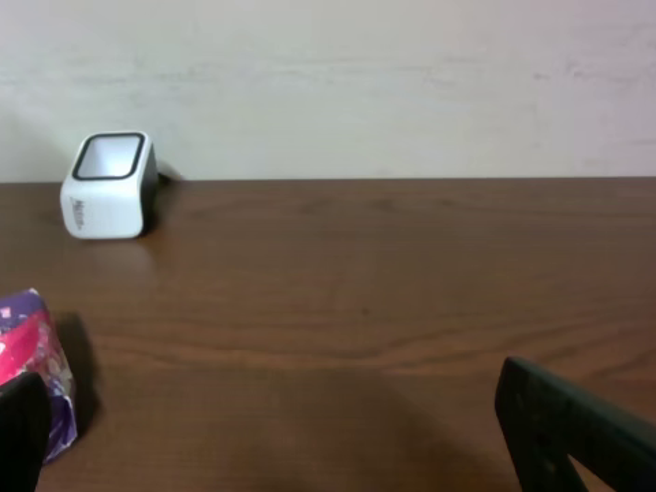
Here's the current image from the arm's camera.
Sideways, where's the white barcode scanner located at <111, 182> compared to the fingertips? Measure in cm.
16.5 centimeters to the left.
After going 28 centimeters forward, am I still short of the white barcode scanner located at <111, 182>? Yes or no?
yes
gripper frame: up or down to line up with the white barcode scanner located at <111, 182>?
Down.
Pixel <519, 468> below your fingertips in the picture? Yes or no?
Yes.
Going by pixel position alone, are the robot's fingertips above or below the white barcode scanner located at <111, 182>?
Below.
